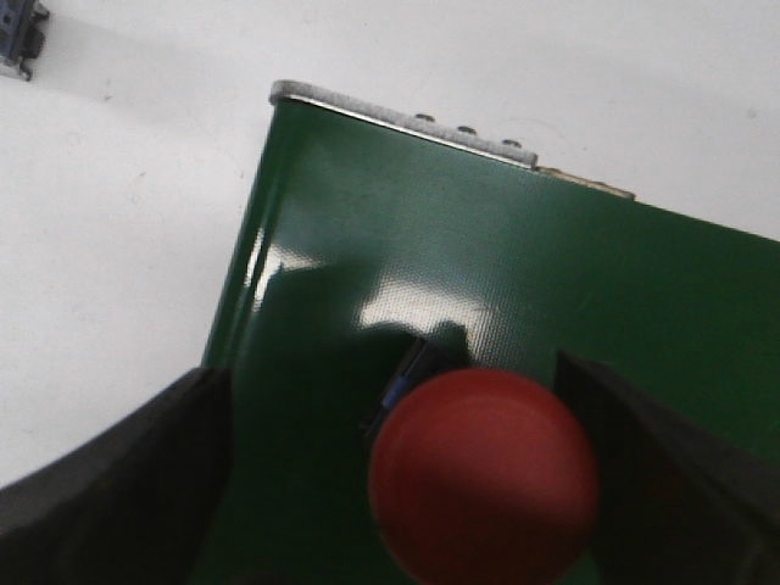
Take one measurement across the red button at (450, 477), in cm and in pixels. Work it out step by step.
True span ≈ 3.8 cm
Endpoints: (369, 477), (596, 477)
Apparent span = 596 - 369 = 227 px
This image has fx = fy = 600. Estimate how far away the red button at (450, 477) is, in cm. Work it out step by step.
Distance = focal length · true span / apparent span = 600 · 3.8 / 227 = 10.0 cm
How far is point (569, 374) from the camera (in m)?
0.12
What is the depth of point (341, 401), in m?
0.17
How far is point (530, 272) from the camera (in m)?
0.18
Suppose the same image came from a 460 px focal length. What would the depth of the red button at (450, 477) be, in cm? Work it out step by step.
Distance = focal length · true span / apparent span = 460 · 3.8 / 227 = 7.7 cm
